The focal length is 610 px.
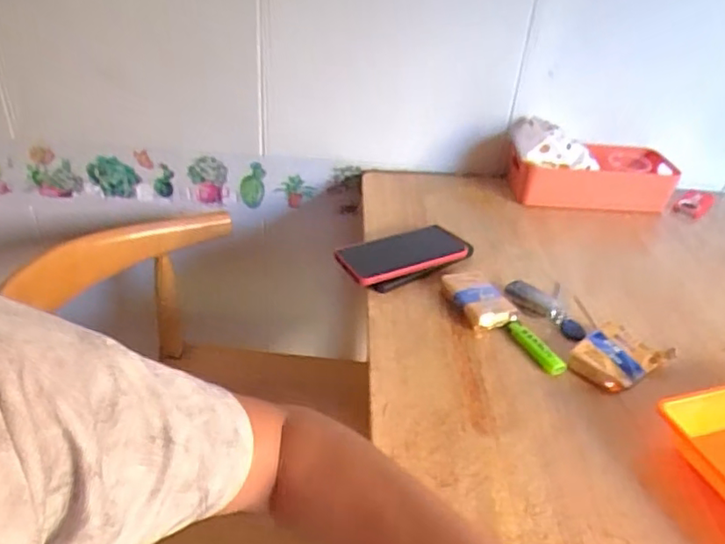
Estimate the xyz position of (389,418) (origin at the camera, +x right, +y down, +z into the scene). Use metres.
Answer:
(0.024, 0.131, 0.543)

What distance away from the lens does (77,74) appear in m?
0.823

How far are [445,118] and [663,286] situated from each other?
0.352 metres

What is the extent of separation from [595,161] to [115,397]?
30.57 inches

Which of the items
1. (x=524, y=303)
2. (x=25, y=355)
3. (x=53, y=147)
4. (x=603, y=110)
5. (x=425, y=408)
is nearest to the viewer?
(x=25, y=355)

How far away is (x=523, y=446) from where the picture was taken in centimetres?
52.7

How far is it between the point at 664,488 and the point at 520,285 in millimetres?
265

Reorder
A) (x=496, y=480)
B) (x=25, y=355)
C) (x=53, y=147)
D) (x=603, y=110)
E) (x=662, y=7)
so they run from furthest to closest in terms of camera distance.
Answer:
(x=603, y=110) > (x=53, y=147) > (x=662, y=7) > (x=496, y=480) > (x=25, y=355)

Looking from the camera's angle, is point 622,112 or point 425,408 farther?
point 622,112

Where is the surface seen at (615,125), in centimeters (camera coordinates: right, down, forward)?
(42.8, -24.7, 102.6)

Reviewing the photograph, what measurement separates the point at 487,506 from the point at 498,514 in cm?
1.0

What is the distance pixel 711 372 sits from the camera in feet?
2.086

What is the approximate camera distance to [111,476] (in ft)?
0.951

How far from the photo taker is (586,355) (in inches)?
24.26

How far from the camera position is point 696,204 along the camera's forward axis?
935 mm

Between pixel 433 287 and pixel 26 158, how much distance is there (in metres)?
0.619

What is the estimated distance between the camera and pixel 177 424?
1.057ft

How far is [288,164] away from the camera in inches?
36.22

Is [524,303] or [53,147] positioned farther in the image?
[53,147]

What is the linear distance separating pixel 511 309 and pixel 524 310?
2.4 cm

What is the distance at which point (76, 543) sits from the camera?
279 mm

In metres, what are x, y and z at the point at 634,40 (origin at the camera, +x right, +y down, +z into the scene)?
(0.369, -0.314, 0.825)

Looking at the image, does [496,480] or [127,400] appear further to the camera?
[496,480]
